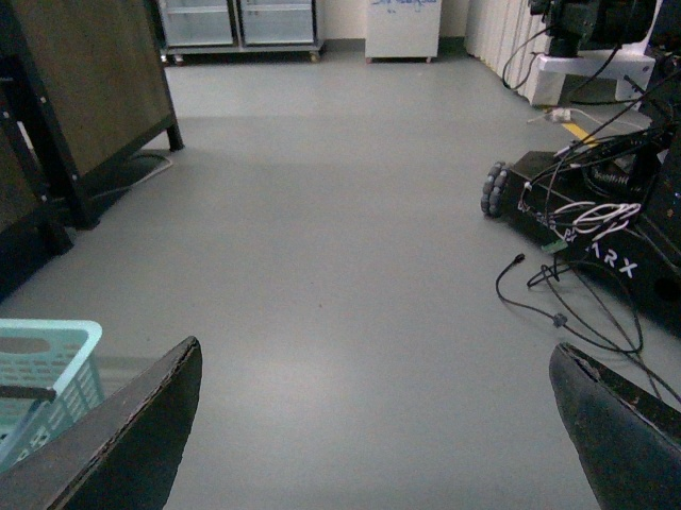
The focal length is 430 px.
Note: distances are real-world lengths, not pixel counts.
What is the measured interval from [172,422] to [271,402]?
65.8 centimetres

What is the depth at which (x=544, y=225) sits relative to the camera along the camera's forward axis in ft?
3.316

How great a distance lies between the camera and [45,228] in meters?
1.096

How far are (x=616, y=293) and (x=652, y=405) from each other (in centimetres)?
98.8

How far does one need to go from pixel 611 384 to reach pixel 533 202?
1056 millimetres

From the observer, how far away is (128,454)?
70mm

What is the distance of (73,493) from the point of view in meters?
0.059

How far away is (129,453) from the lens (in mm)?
70

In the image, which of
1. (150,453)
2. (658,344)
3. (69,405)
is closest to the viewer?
(150,453)

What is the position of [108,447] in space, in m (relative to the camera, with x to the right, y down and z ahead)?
(-0.037, 0.030, 0.066)

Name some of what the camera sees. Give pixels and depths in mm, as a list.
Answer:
- basket (49,340): 601 mm

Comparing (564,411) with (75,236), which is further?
(75,236)

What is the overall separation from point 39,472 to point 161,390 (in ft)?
0.071

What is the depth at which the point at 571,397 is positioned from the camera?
0.091m

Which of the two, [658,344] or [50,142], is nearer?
[658,344]

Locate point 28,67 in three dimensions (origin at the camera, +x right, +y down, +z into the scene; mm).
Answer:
(-742, -458, 996)

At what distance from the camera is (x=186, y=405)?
90 mm

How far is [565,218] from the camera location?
948 millimetres
